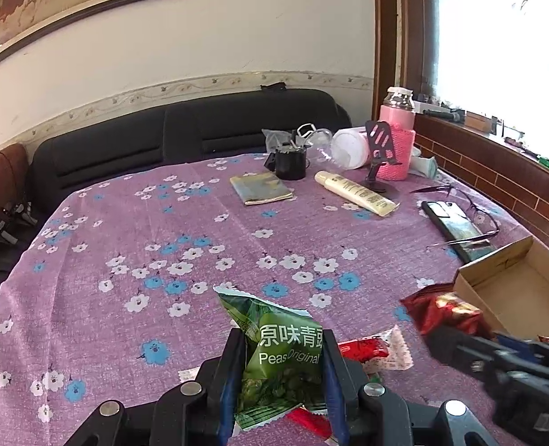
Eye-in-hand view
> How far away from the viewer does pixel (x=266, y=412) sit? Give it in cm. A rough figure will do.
Roughly 8cm from the viewpoint.
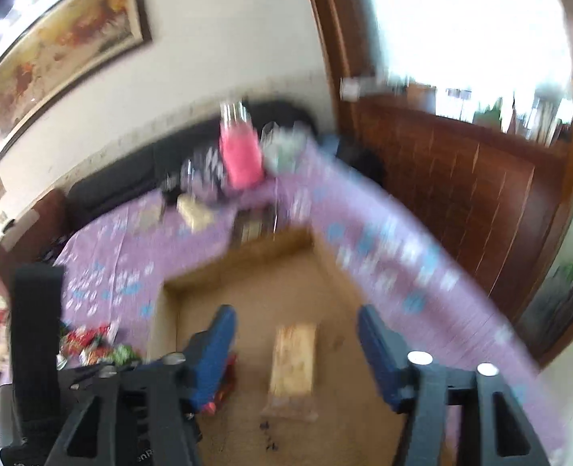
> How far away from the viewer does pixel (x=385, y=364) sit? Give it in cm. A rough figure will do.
Roughly 7cm from the viewpoint.
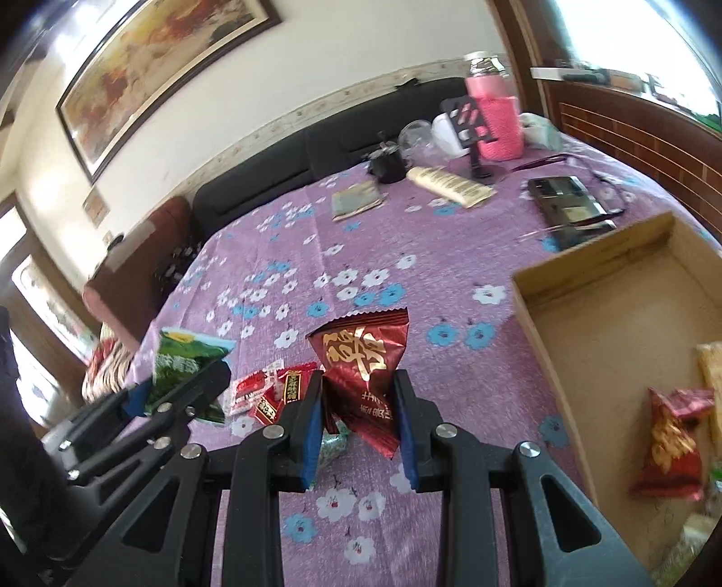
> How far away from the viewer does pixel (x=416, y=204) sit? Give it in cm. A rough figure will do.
Roughly 35cm from the viewpoint.
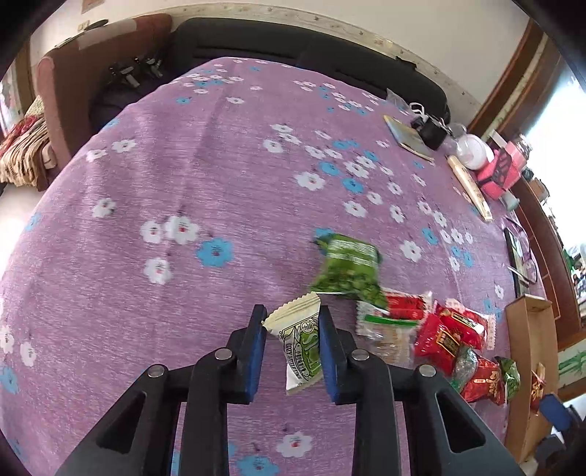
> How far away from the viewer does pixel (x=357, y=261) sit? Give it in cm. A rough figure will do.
Roughly 13cm from the viewpoint.
